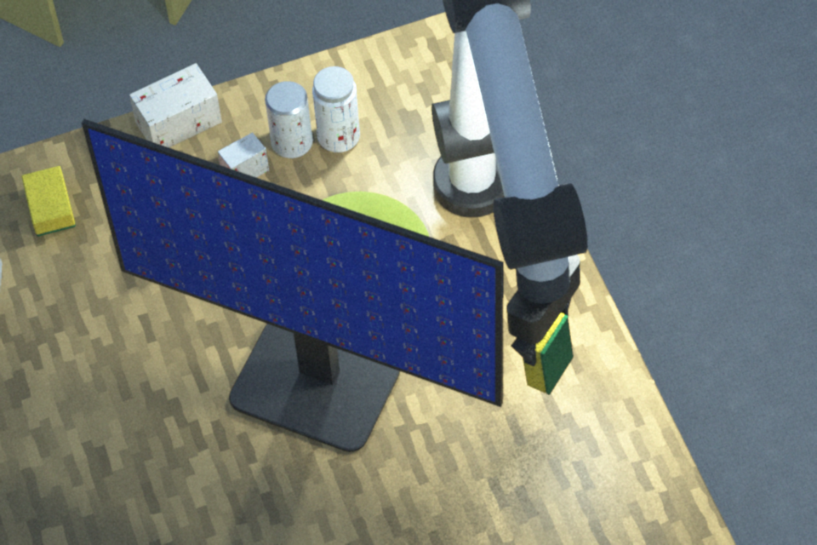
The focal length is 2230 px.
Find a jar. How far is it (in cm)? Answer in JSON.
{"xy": [335, 109], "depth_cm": 342.4}
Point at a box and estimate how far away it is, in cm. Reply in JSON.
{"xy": [245, 156], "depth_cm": 345.7}
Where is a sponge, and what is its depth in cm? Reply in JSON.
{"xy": [551, 357], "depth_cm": 306.8}
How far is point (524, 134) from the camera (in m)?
2.877
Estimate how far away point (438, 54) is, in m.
3.624
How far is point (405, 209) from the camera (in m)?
3.443
